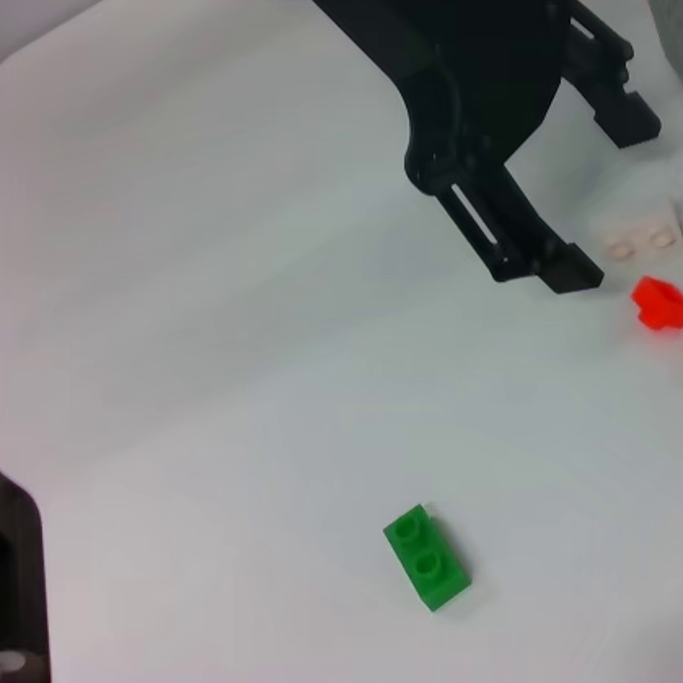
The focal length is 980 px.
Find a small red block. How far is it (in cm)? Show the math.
Pixel: (660, 300)
Endpoints: (645, 323), (677, 288)
Size in the image = √((677 − 645)² + (323 − 288)²) = 47 px
True size ≈ 1.7 cm
Depth = focal length × true size / size in the image = 980 × 1.7 / 47 = 35.4 cm
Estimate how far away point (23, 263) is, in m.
0.544
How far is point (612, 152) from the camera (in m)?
0.416
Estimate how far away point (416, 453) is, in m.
0.359
